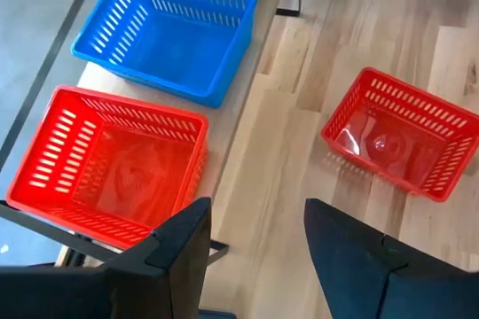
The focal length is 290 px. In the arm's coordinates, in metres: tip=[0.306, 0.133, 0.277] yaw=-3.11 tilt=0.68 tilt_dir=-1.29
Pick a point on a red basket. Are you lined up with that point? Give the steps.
Red basket: pixel (107, 168)
Where the gripper would land, going straight down: (289, 240)
Error right in the picture: about -0.174 m
Error up in the picture: about 0.068 m
Picture right, in the arm's axes = (cos(yaw), sin(yaw)) = (cos(-3.11), sin(-3.11)) = (-1.000, -0.032)
Picture up, in the arm's axes = (-sin(yaw), cos(yaw)) = (0.032, -1.000)
Move = error right * picture right + error up * picture up = -0.174 * (-1.000, -0.032) + 0.068 * (0.032, -1.000) = (0.176, -0.062) m
Target = tip + move = (0.306, 0.133) + (0.176, -0.062) = (0.482, 0.071) m
Distance to move = sqrt(0.176^2 + (-0.062)^2) = 0.187 m
Lined up (within 0.02 m)? 0.187 >= 0.02, so no
